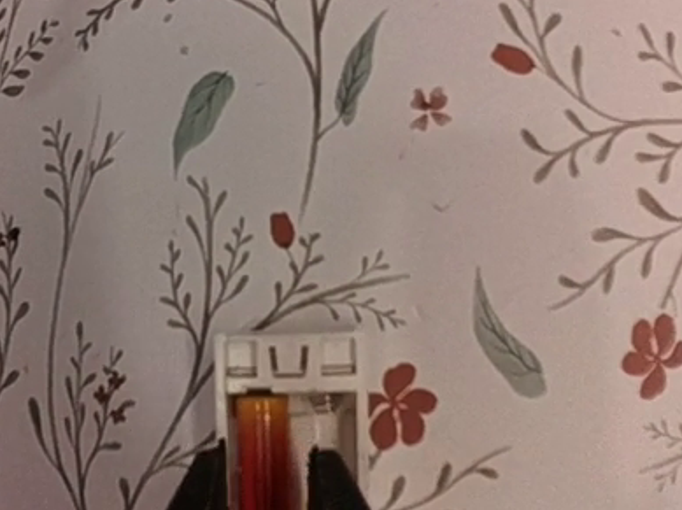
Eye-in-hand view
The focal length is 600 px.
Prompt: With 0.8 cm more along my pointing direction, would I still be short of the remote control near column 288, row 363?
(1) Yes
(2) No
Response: (1) Yes

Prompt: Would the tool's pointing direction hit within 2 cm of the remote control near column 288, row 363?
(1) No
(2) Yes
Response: (2) Yes

